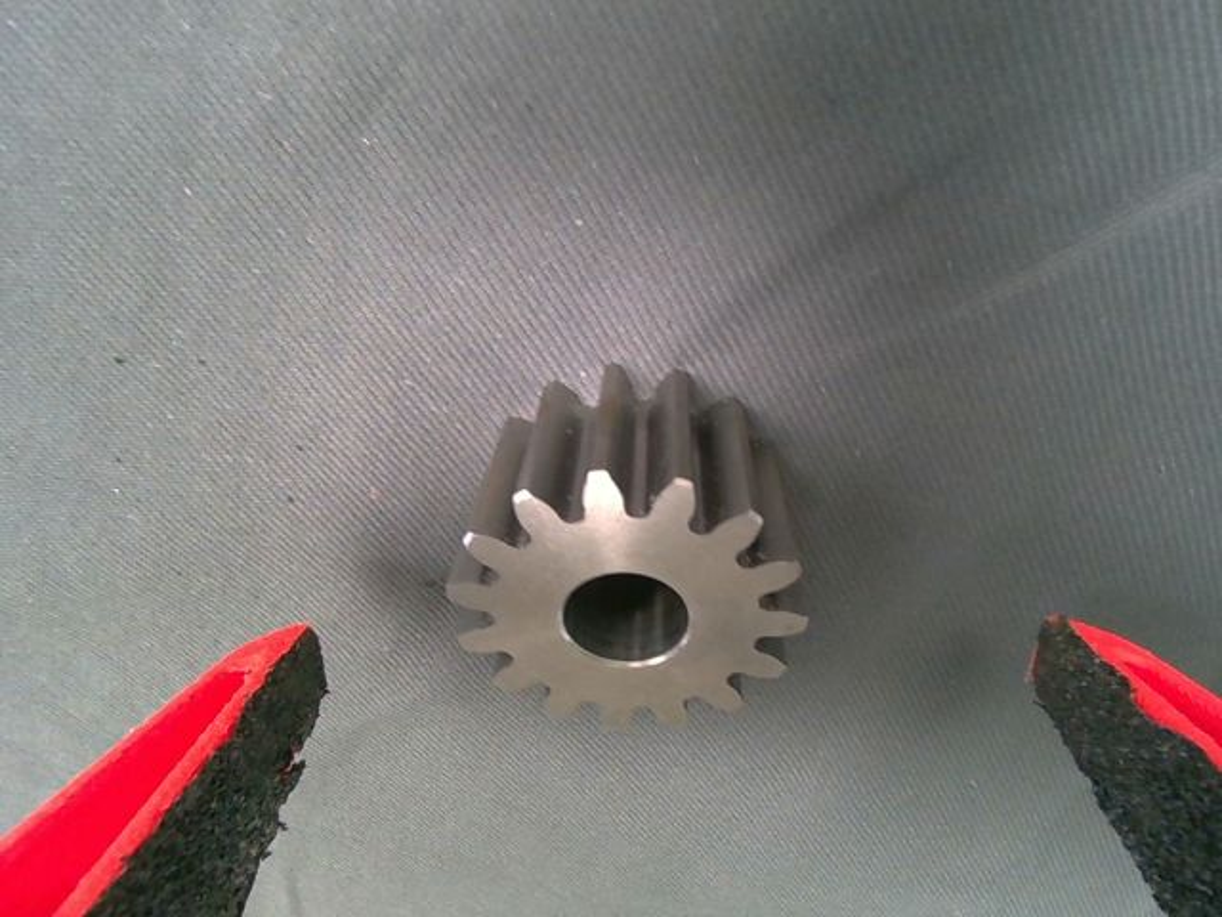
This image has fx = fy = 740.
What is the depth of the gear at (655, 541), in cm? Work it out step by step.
True span ≈ 4.0 cm
Endpoints: (447, 590), (785, 512)
Apparent span = √((785 - 447)² + (590 - 512)²) = 347 px
Distance = focal length × true span / apparent span = 740 × 4.0 / 347 = 8.5 cm
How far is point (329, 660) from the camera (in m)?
0.126
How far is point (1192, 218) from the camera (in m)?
0.080
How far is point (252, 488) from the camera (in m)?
0.106
